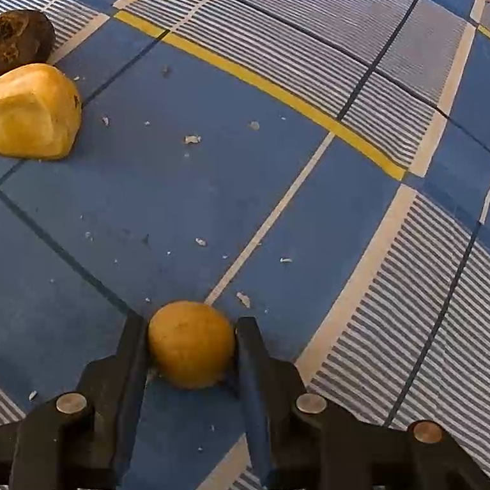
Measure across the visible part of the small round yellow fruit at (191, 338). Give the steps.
Physical size ≈ 2.7 cm
Edges: (191, 301), (191, 390)
Apparent size = 390 − 301 = 89 px
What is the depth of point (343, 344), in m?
0.121
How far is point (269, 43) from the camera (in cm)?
17.4
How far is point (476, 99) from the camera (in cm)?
16.1
